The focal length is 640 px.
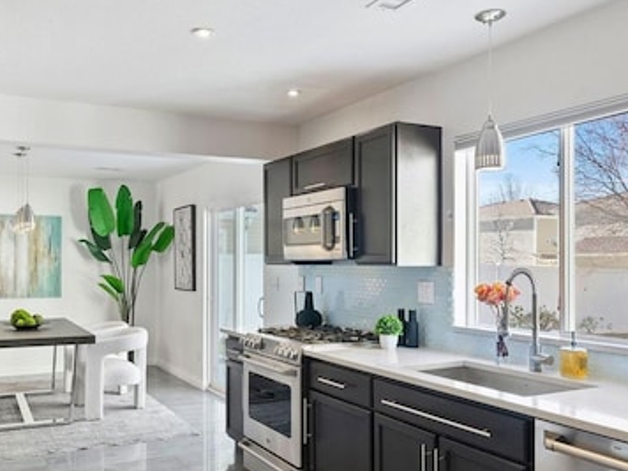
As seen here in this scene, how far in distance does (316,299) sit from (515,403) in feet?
8.71

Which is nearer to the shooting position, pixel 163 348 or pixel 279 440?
pixel 279 440

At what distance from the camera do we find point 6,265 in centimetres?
728

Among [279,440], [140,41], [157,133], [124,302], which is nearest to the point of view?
[140,41]

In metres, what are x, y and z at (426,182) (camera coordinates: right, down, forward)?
(0.62, -0.29, 3.65)

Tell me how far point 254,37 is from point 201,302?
13.4 ft

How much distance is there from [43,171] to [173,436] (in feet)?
12.4

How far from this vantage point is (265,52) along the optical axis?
11.1ft

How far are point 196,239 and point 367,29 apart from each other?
4.27m

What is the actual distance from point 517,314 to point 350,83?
1.71 metres

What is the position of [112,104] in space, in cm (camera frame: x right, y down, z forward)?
(-139, -89, 439)

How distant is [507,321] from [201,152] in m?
2.61

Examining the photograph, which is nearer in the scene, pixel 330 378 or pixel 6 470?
pixel 330 378

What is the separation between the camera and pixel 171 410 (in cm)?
578

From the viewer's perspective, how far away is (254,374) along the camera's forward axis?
4.06 meters

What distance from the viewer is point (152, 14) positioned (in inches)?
113

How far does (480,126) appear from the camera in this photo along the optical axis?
346cm

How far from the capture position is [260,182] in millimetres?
5830

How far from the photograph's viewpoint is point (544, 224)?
323 cm

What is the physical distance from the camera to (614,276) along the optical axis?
2.88m

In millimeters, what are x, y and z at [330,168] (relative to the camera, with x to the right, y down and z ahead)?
(98, -412, 4046)

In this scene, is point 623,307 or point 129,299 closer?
point 623,307

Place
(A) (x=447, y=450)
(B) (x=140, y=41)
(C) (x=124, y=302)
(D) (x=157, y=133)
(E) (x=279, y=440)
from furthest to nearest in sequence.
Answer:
(C) (x=124, y=302) → (D) (x=157, y=133) → (E) (x=279, y=440) → (B) (x=140, y=41) → (A) (x=447, y=450)
